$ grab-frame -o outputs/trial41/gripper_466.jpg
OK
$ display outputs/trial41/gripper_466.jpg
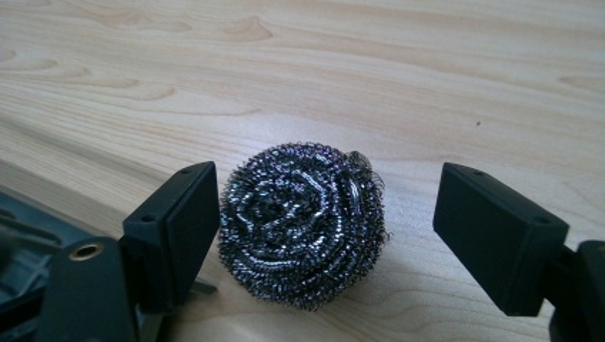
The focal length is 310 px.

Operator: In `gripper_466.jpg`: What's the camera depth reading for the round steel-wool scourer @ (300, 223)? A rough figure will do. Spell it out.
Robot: Eleven centimetres.
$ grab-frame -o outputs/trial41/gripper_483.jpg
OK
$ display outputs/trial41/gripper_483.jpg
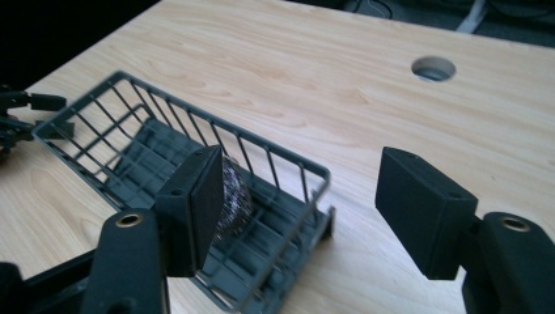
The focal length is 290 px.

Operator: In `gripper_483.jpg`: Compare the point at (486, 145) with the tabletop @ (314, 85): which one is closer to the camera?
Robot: The point at (486, 145).
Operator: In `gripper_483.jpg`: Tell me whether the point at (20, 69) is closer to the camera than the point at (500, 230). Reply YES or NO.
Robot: NO.
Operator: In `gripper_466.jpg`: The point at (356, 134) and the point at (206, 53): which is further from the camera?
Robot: The point at (206, 53).
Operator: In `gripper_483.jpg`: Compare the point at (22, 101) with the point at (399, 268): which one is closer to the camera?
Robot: The point at (399, 268).
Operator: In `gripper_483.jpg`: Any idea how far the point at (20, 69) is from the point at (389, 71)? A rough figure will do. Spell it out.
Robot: Eighty centimetres.
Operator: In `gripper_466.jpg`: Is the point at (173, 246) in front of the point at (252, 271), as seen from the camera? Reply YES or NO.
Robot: YES.
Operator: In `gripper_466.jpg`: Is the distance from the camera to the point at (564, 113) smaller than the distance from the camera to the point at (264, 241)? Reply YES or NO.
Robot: NO.
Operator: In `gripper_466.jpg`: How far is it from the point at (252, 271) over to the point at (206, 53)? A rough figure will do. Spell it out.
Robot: Seventeen centimetres.
